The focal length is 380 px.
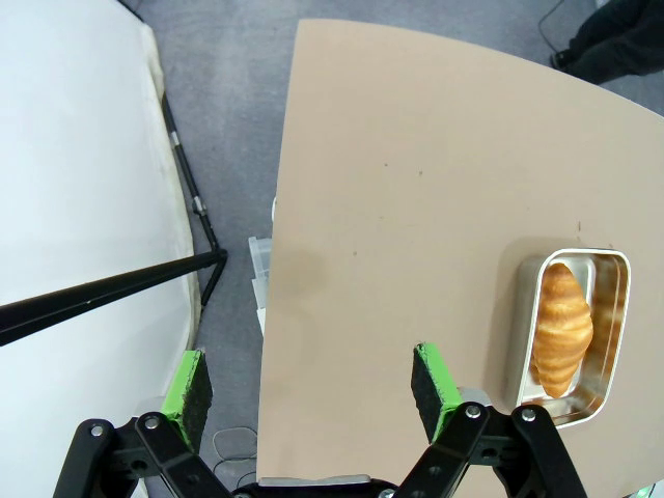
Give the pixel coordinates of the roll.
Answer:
(562, 328)

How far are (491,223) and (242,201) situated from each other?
3.130 feet

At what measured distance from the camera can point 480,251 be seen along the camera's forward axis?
342 millimetres

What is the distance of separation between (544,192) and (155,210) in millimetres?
1029

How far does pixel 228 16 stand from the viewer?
110.5cm

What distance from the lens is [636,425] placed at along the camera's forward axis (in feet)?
1.236

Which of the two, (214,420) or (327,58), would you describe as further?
(214,420)

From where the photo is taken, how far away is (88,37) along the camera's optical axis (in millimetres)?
735

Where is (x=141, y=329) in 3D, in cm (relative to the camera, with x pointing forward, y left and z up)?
(85.1, 47.8, -18.8)

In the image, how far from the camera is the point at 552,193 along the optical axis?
1.113ft

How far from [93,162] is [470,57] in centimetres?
83.0

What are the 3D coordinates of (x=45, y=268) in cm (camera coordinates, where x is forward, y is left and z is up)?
(55.7, 53.3, -2.5)

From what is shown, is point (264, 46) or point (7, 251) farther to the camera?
point (264, 46)

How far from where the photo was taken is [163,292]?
97.5cm

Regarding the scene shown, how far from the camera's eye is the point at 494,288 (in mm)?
346

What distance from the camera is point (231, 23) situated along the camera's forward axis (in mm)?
1109

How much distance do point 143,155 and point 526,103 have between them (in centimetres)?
104.2

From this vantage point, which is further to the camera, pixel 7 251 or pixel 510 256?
pixel 7 251
